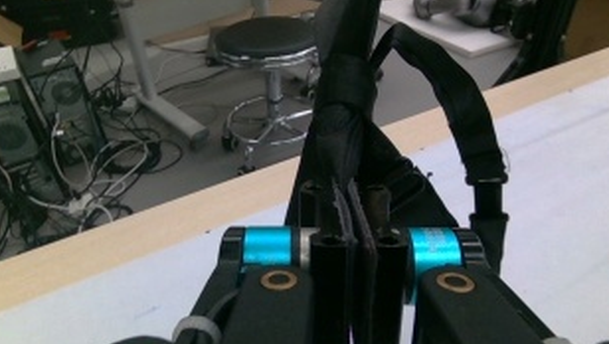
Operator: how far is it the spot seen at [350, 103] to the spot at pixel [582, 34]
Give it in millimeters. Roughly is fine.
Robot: 2251 mm
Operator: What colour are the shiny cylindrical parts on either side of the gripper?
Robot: They are bright blue.
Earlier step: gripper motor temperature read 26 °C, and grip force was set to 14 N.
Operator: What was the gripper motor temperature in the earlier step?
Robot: 26 °C
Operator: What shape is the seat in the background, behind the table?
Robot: The seat is round.
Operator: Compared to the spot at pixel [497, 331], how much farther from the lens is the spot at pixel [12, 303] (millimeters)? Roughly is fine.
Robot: Something like 230 mm.
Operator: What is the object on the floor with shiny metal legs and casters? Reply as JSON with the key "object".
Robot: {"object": "stool"}
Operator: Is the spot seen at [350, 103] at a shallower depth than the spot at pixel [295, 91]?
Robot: Yes.
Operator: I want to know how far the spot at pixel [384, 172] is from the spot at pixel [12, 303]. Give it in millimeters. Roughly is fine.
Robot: approx 289 mm
